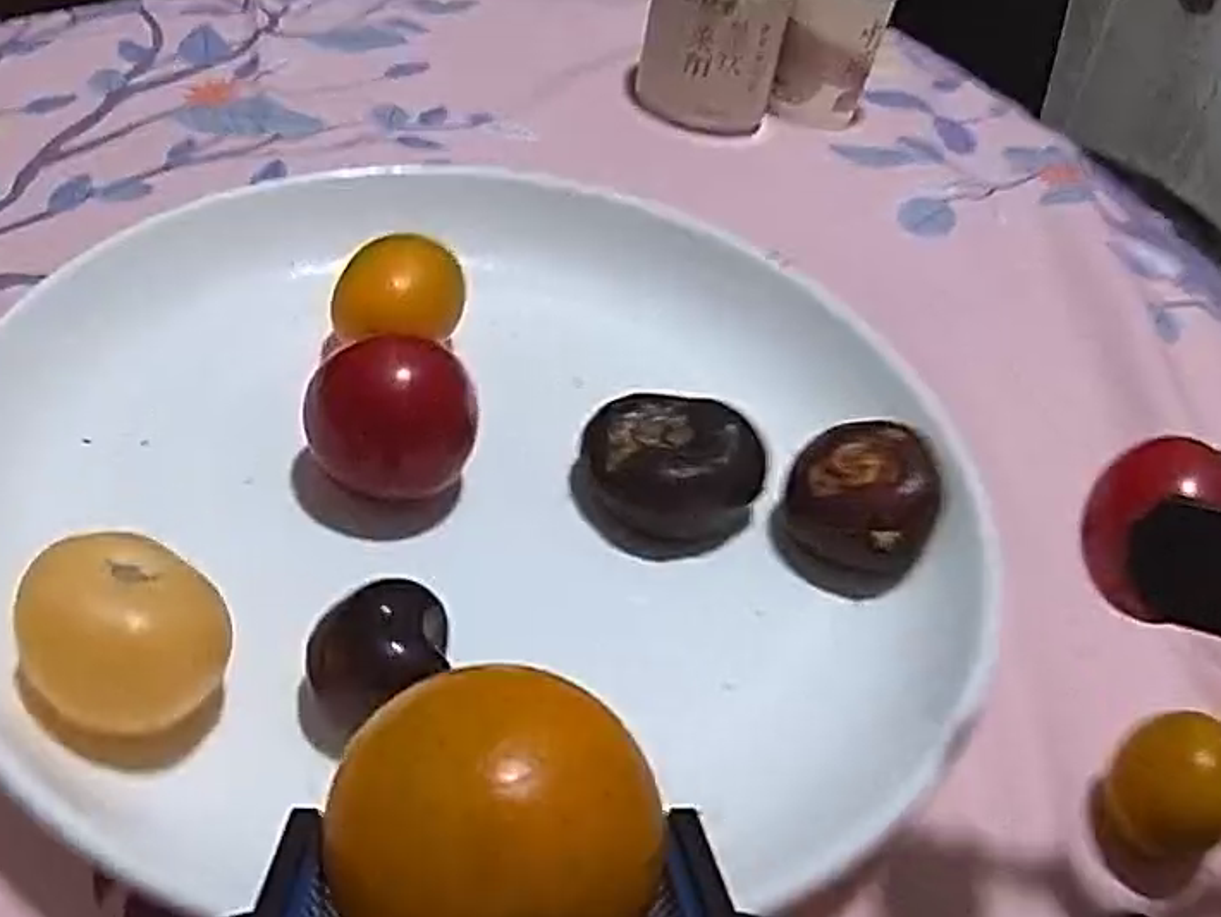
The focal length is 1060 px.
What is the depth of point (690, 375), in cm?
30.7
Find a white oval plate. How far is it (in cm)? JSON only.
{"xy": [136, 391], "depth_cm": 27.4}
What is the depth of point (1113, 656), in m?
0.258
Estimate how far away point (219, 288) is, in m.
0.298
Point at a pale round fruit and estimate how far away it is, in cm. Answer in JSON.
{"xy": [126, 639], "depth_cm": 18.5}
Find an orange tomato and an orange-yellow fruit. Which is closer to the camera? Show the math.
Orange tomato: at (489, 818), depth ≈ 9.8 cm
Orange-yellow fruit: at (403, 283), depth ≈ 27.3 cm
Comparison: 9.8 < 27.3
Closer: orange tomato
